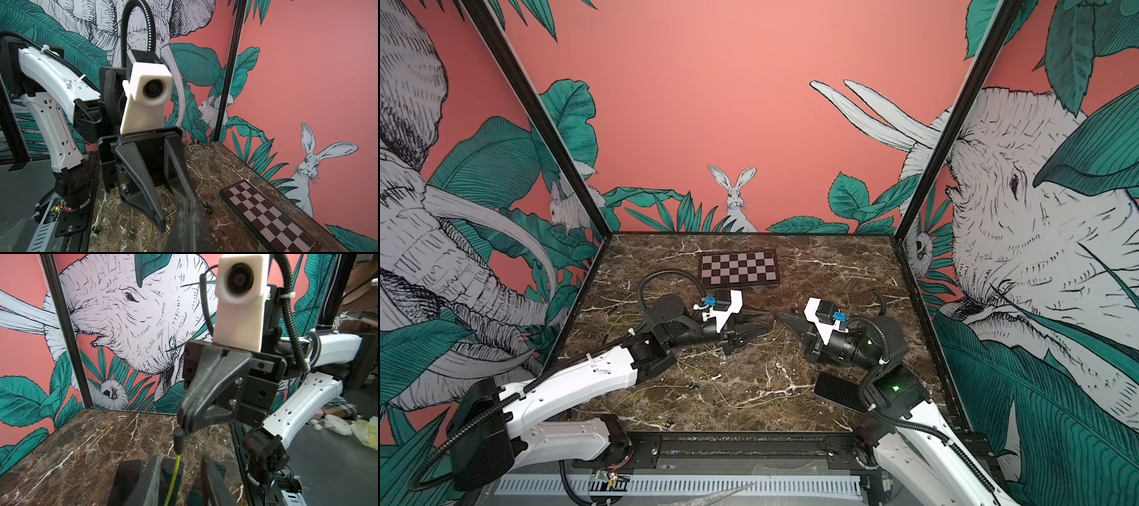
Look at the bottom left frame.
At what distance from the camera does the slim dark plug seen at column 178, row 440 appear? Roughly is fine.
Looks like 0.10 m.
For the fingers to point straight at the slim dark plug seen at column 178, row 440, how much horizontal and vertical travel is needed? Roughly is fine.
Shift 0.00 m left and 0.01 m up.
